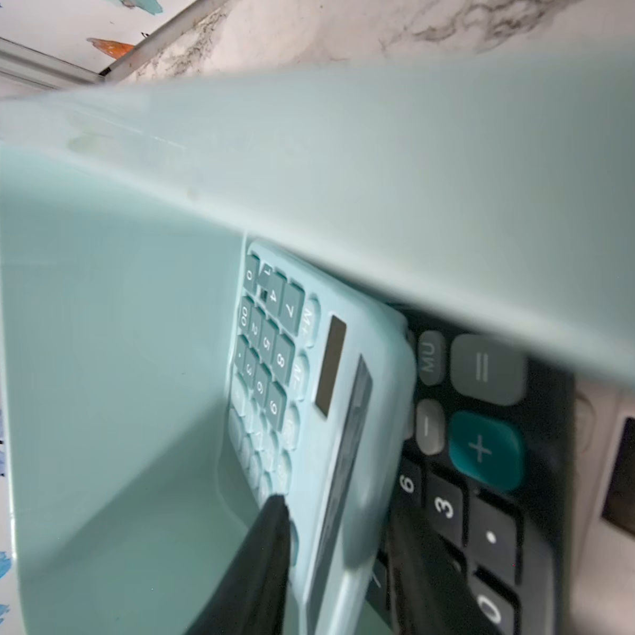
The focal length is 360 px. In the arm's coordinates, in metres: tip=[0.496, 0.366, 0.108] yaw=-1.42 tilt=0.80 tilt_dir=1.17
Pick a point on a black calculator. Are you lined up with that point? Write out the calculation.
Black calculator: at (452, 474)
Spot straight below the gripper: (331, 518)
Offset right in the image ≈ 0.015 m
Offset up in the image ≈ 0.002 m
Image right, in the arm's axes = (cos(yaw), sin(yaw)) = (cos(-1.42), sin(-1.42)) = (0.150, -0.989)
Image up, in the arm's axes = (-sin(yaw), cos(yaw)) = (0.989, 0.150)
Move = offset right × image right + offset up × image up = 0.015 × (0.150, -0.989) + 0.002 × (0.989, 0.150) = (0.004, -0.015) m
Target = tip + move = (0.496, 0.366) + (0.004, -0.015) = (0.500, 0.351) m
Length of the move = √(0.004² + (-0.015)²) = 0.016 m
Lined up (within 0.02 m)? 0.016 < 0.02, so yes
